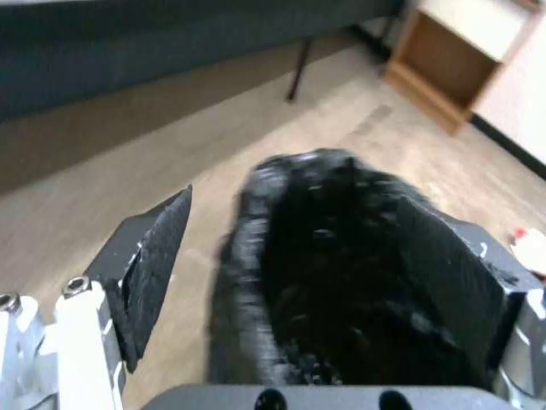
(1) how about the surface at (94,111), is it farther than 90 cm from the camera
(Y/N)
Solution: N
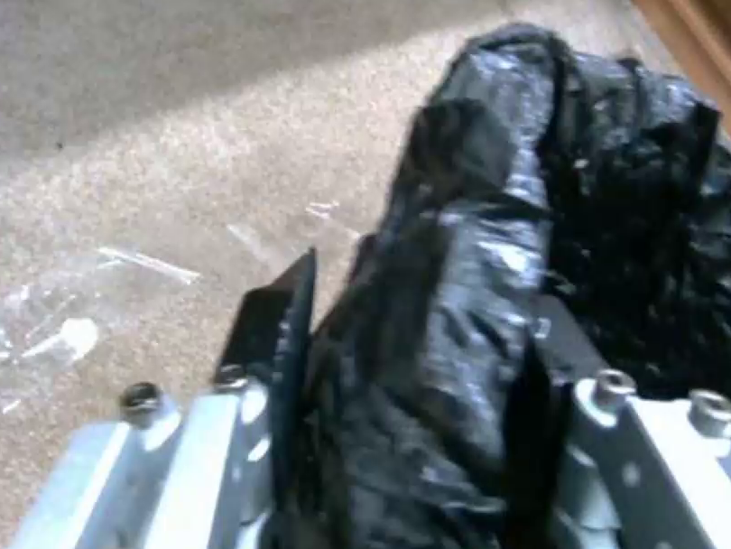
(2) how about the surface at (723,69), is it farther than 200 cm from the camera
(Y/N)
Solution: N
